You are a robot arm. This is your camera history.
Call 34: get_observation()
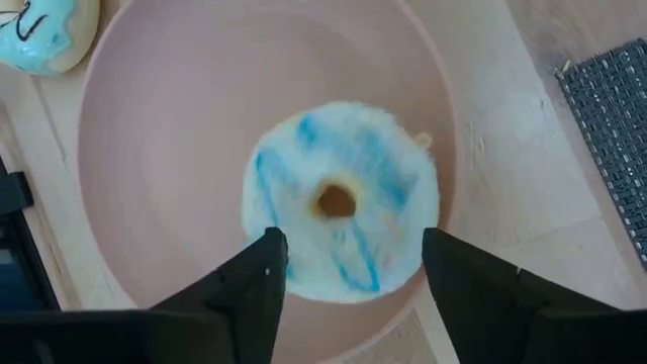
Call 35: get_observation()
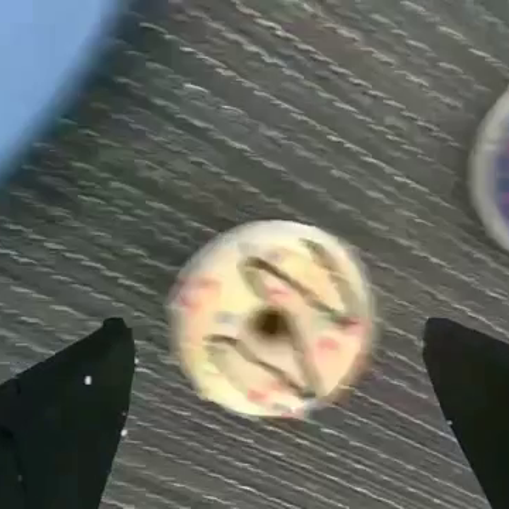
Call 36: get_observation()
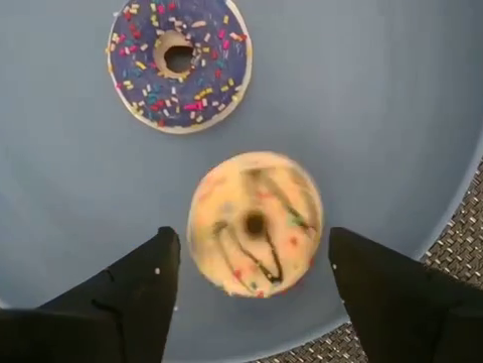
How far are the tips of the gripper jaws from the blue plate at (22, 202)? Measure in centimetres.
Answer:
9.1 centimetres
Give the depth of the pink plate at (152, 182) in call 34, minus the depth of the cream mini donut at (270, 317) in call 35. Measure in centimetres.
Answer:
6.3 centimetres
